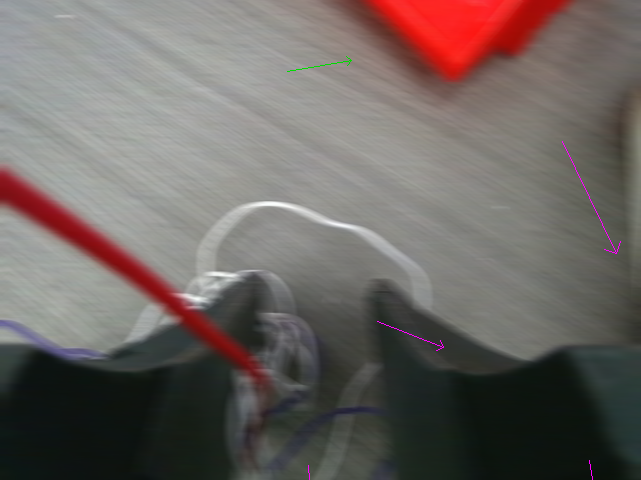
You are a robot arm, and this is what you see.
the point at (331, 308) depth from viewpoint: 15.8 cm.
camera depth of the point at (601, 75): 19.4 cm.
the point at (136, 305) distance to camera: 15.8 cm.
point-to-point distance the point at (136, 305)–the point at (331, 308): 7.9 cm.
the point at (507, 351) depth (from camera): 15.3 cm.
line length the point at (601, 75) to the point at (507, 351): 14.9 cm.
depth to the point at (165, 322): 15.6 cm.
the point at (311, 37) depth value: 20.0 cm.
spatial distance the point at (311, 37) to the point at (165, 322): 15.5 cm.
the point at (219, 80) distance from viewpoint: 19.1 cm.
